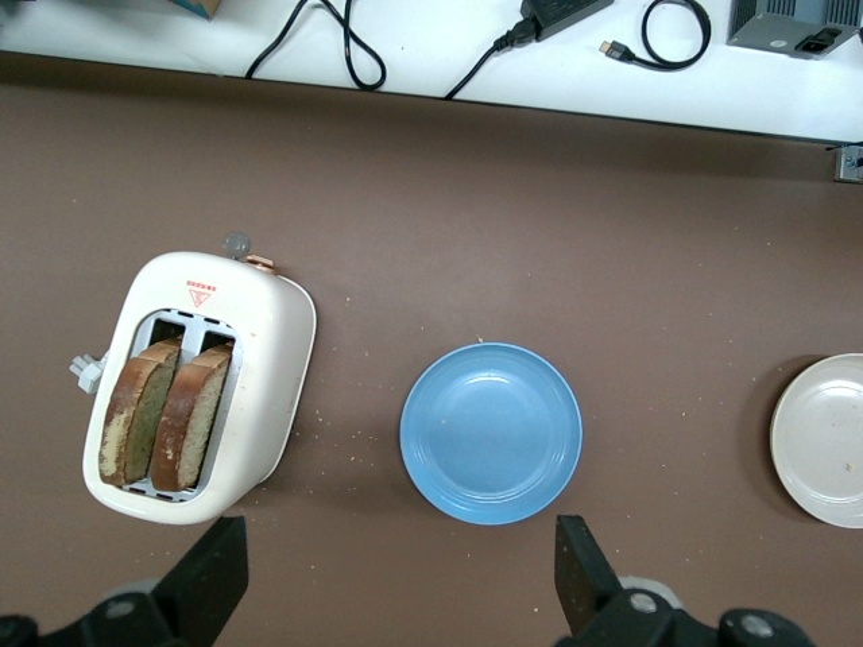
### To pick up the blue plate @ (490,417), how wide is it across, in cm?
19.8 centimetres wide.

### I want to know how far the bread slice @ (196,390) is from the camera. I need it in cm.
37.2 centimetres or so.

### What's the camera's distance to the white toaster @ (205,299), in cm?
It's about 41.8 centimetres away.

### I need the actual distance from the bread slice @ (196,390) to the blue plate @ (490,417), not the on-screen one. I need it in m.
Best guess: 0.317 metres.

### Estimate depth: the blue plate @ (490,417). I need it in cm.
Around 58.2 centimetres.

